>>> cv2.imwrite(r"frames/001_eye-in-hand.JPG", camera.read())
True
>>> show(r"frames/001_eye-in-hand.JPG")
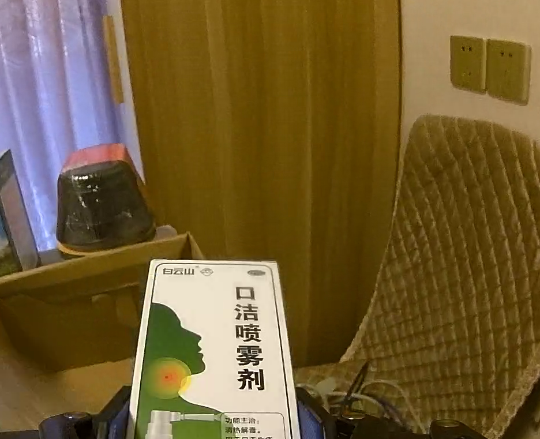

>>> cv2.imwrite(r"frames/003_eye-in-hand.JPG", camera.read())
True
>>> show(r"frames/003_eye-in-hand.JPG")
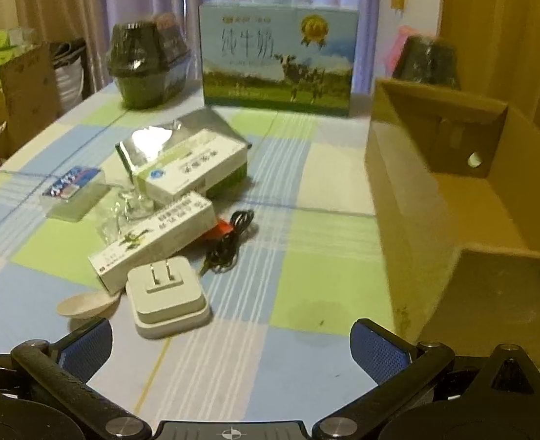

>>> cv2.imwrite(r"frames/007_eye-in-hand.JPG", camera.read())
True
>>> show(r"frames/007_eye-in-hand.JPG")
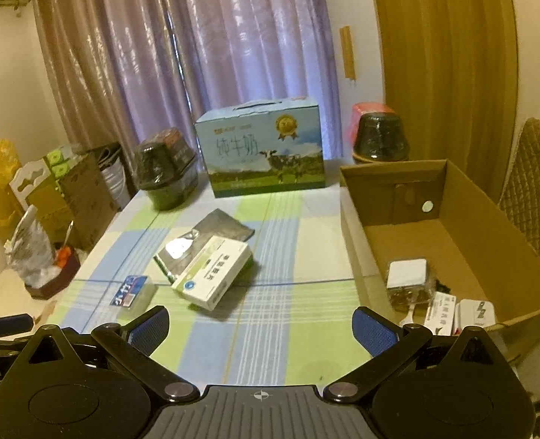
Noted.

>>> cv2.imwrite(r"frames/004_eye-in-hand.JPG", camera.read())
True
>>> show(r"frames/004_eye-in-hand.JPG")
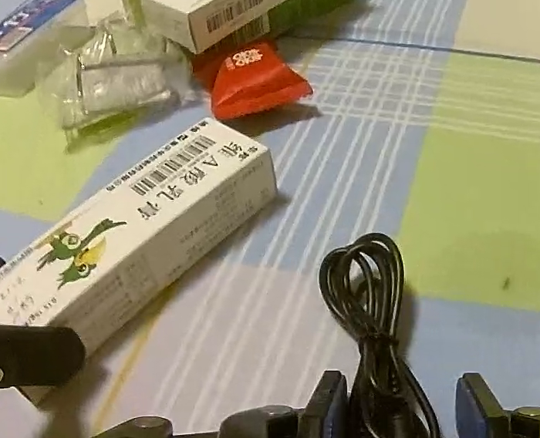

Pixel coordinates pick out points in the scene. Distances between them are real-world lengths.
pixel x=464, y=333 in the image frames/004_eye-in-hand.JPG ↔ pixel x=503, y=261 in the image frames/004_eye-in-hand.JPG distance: 3.6cm
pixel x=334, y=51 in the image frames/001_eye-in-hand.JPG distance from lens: 73.6cm
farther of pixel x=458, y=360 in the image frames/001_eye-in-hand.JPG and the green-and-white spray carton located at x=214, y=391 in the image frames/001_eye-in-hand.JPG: pixel x=458, y=360 in the image frames/001_eye-in-hand.JPG
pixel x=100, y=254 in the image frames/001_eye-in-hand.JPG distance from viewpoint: 38.3cm
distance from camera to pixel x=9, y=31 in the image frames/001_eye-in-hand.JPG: 115.0cm
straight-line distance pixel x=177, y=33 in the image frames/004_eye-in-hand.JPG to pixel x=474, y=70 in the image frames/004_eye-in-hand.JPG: 15.6cm
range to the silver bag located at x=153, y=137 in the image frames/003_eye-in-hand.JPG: 45.1cm
